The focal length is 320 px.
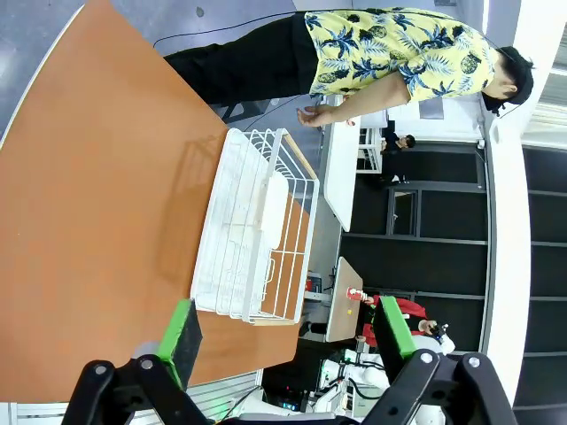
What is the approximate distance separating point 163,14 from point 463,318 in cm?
514.8

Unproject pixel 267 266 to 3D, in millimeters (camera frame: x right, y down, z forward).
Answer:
(-44, 142, 929)

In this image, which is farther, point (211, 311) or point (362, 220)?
point (362, 220)

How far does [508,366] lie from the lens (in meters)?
3.491

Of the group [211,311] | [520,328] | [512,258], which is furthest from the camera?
[512,258]

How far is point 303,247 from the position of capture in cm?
125.4

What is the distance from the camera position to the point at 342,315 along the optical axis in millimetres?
2345

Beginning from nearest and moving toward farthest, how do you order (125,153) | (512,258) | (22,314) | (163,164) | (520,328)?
1. (22,314)
2. (125,153)
3. (163,164)
4. (520,328)
5. (512,258)

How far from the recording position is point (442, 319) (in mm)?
4356

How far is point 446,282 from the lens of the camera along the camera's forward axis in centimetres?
453.1

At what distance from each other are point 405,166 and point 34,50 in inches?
219.32

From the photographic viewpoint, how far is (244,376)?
1.024 meters

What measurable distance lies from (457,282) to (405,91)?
14.741ft

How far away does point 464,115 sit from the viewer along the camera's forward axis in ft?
16.524

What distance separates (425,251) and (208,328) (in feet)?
15.797

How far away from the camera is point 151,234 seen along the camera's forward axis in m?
0.522

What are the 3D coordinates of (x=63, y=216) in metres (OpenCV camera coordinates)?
(-0.294, -0.001, 0.361)

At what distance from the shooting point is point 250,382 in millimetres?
1065

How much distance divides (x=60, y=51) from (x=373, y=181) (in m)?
5.638

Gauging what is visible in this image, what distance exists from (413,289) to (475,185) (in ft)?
6.927

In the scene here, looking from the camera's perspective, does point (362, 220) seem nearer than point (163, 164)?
No

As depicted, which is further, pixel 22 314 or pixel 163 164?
pixel 163 164

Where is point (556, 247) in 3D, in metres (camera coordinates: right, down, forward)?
(4.297, 0.473, 3.712)
